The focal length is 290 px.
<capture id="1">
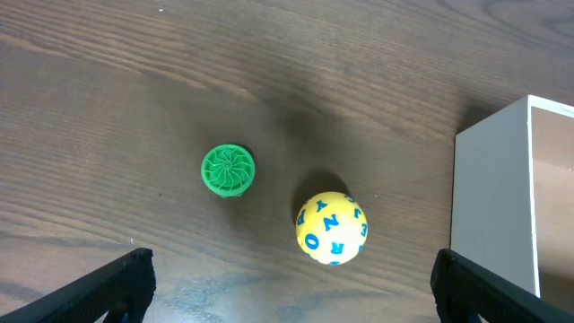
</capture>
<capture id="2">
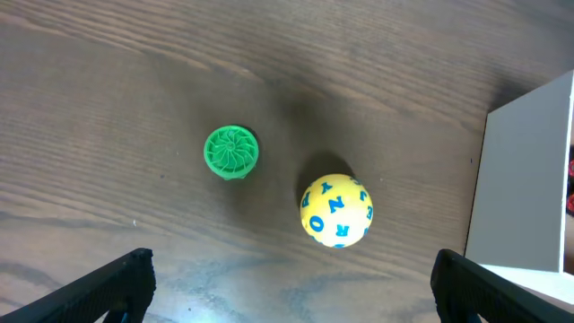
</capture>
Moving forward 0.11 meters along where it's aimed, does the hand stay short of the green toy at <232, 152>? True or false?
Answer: True
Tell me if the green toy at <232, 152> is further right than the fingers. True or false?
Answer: False
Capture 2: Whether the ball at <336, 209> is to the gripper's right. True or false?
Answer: True
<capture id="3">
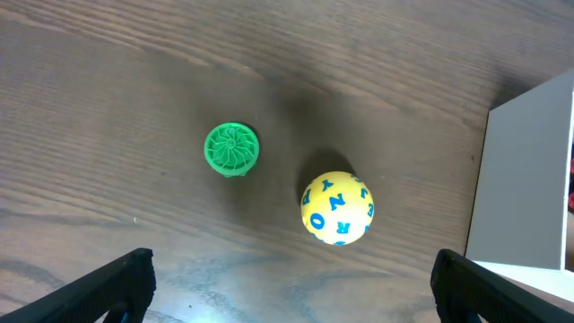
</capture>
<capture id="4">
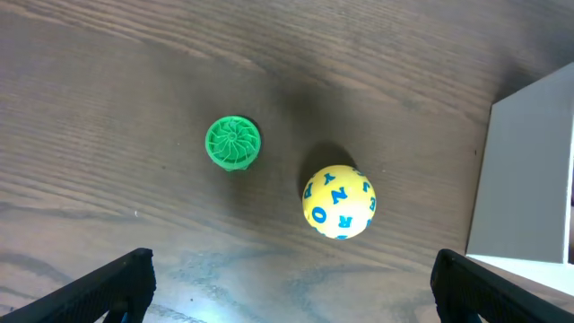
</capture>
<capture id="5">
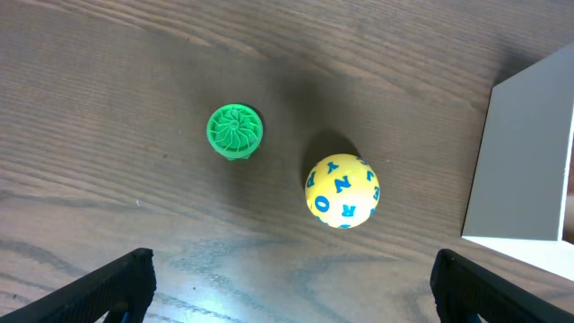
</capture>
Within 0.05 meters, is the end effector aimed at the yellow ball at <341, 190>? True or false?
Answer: False
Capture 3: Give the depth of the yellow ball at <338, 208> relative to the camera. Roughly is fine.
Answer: 0.24 meters
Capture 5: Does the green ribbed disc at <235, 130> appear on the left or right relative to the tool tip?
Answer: Left
